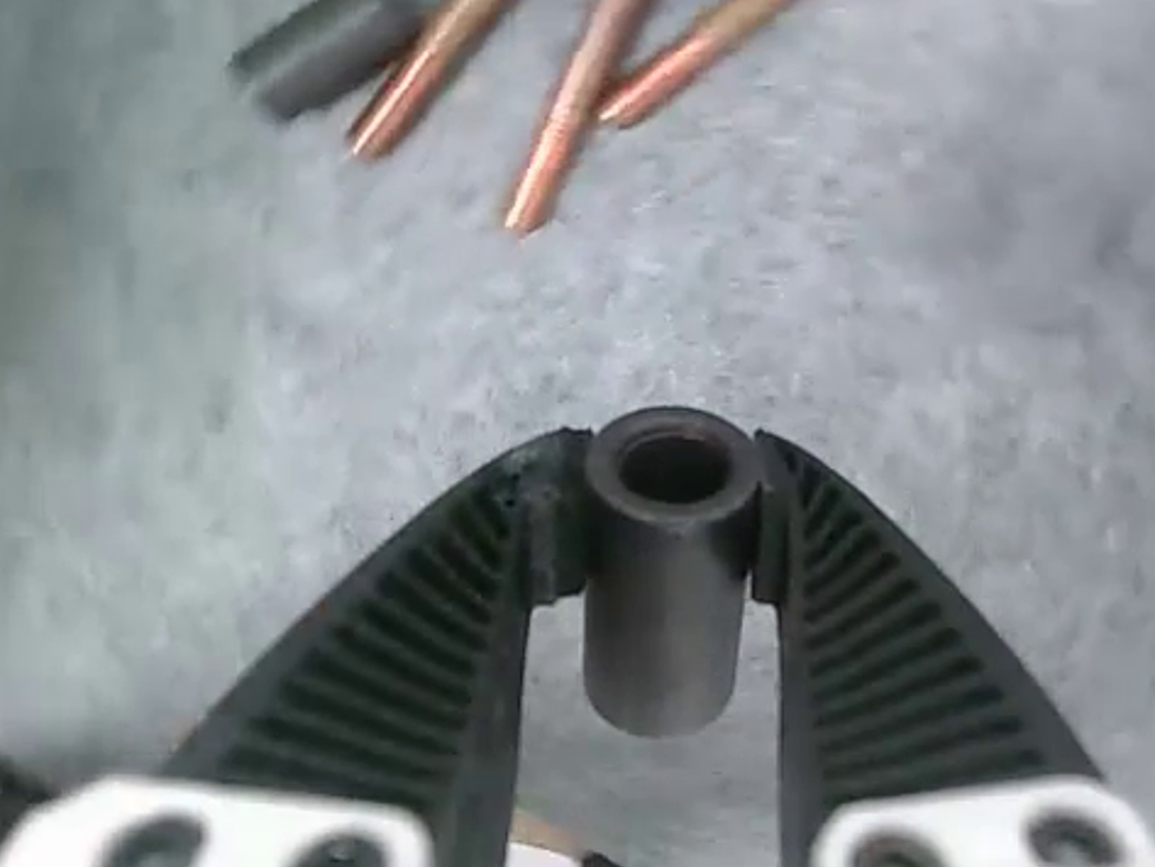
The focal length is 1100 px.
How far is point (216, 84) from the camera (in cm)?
24.0
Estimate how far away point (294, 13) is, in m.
0.23
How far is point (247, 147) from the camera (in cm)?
24.4
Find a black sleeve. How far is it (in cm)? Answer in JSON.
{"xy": [662, 611], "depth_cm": 12.4}
